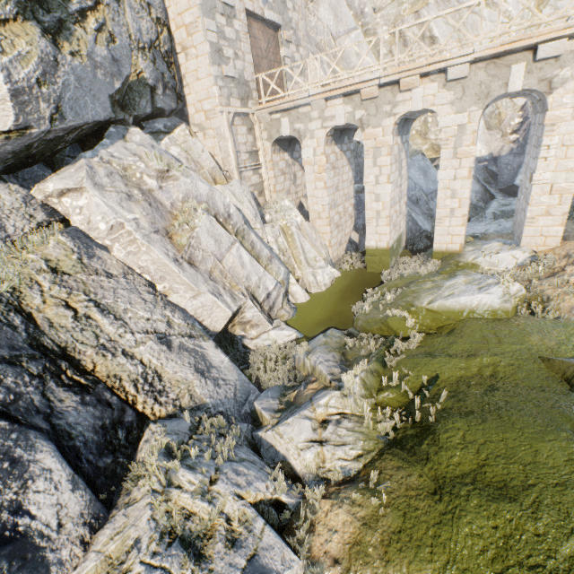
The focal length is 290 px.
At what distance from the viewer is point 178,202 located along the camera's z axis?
9.62 meters

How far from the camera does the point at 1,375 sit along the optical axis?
15.9ft

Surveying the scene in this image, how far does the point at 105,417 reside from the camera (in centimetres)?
562

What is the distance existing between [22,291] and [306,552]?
7451mm

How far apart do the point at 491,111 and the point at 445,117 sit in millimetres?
16825

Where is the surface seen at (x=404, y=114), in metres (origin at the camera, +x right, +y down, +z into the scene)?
(4.70, -6.89, 11.45)

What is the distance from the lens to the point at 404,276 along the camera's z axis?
12148 millimetres

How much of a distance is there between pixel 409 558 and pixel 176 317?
716 cm

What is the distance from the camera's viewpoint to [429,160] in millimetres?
23344

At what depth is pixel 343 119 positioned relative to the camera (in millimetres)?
12328

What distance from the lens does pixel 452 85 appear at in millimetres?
10125

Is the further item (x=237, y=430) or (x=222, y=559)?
(x=237, y=430)

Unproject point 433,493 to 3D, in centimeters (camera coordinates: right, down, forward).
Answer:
(245, 346, 480)

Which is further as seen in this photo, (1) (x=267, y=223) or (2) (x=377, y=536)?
(1) (x=267, y=223)

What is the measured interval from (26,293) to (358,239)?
609 inches

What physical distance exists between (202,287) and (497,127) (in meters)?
26.1

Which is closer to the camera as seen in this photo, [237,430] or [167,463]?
[167,463]

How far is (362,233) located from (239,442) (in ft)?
47.4

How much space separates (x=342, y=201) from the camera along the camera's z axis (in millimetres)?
15906

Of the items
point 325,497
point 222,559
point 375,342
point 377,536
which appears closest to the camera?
point 222,559

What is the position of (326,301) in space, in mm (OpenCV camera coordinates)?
(1748, 663, 12859)

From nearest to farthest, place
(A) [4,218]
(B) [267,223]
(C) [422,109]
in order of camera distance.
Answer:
(A) [4,218] → (C) [422,109] → (B) [267,223]

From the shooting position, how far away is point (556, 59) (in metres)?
8.67
